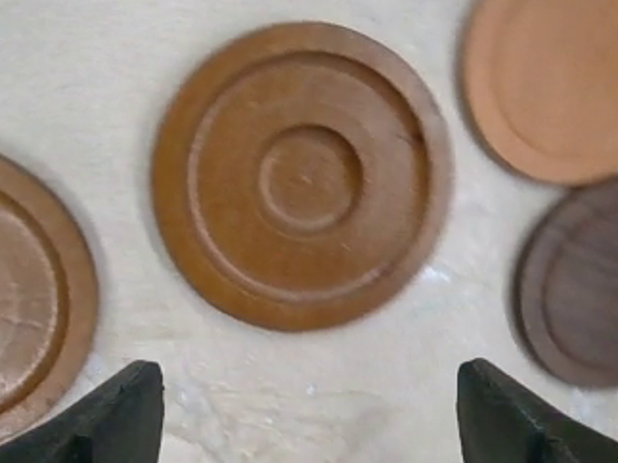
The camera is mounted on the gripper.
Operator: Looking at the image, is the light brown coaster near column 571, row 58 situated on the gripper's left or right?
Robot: Right
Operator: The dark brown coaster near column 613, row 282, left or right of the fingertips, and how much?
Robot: 123mm right
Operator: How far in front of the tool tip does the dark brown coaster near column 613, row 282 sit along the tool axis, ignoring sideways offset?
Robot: 114mm
